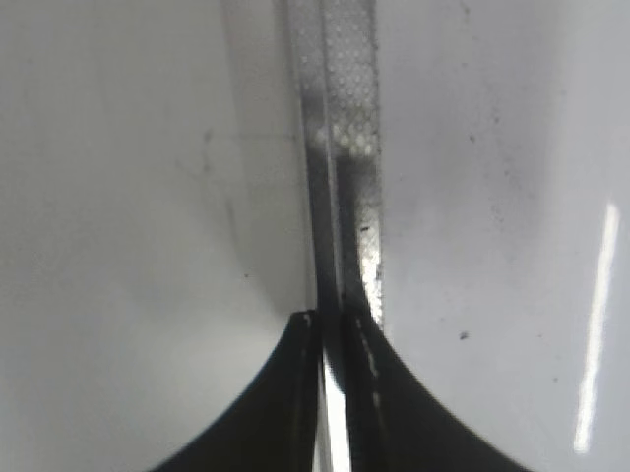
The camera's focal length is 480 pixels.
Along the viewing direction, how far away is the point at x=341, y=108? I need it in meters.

approx. 0.100 m

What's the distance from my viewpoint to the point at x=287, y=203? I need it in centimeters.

approx. 10.9 cm

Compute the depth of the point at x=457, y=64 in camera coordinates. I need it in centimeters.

approx. 9.9 cm

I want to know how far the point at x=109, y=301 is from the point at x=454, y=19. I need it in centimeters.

approx. 10.5 cm

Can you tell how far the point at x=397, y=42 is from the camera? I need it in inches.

approx. 3.8 in

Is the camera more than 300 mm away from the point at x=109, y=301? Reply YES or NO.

NO

